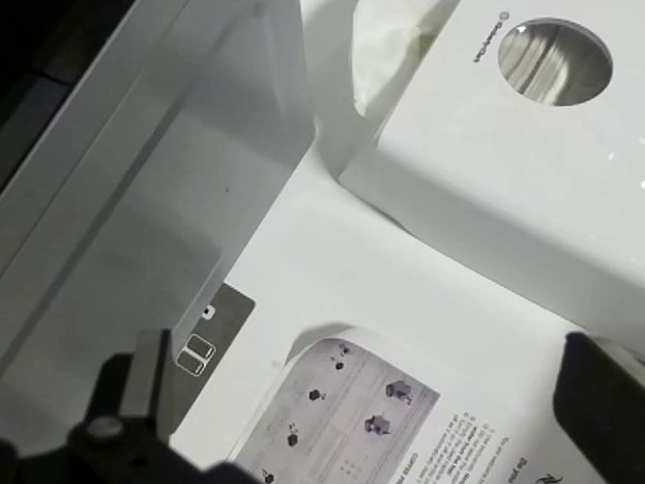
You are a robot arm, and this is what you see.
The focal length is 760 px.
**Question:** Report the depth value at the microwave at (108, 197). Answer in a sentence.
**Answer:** The camera is separated from the microwave at (108, 197) by 281 mm.

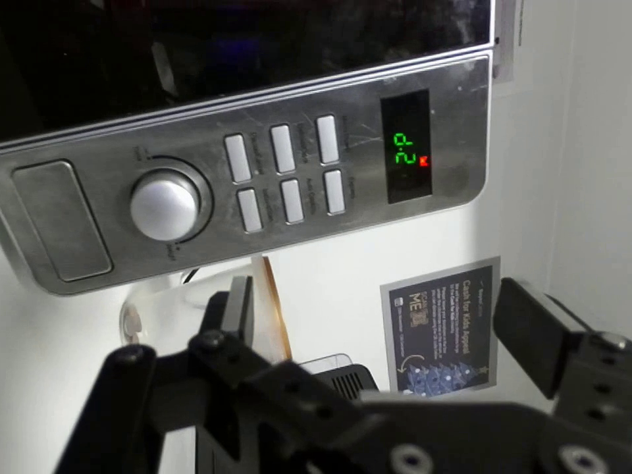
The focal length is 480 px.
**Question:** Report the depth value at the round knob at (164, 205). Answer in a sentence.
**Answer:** The camera is separated from the round knob at (164, 205) by 217 mm.

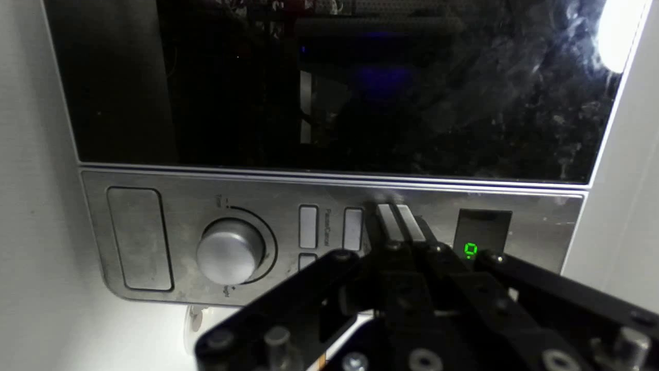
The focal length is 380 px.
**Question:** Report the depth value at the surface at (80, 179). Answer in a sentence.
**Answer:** The camera is separated from the surface at (80, 179) by 187 mm.

